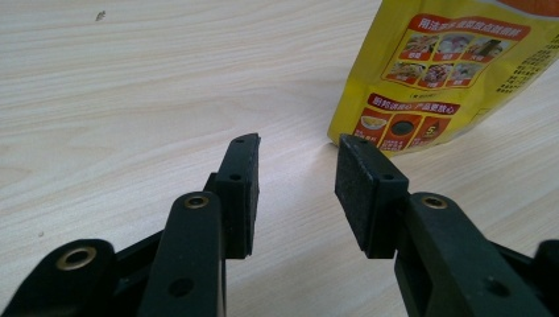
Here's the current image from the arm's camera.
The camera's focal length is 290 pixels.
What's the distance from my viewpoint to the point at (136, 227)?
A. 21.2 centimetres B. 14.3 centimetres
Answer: B.
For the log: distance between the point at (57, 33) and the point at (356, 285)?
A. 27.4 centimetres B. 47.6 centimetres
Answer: A.
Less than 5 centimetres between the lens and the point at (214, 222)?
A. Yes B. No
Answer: B.
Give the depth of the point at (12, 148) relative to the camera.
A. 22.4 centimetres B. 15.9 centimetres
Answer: B.
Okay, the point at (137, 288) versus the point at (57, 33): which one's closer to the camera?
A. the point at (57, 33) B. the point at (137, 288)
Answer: B.
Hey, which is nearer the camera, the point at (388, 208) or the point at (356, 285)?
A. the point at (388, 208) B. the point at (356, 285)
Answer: A.
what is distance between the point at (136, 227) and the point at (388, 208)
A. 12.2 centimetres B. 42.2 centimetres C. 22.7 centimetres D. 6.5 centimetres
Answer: A.
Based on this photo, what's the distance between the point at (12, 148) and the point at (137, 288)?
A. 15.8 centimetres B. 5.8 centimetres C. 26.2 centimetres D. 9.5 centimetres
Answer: A.
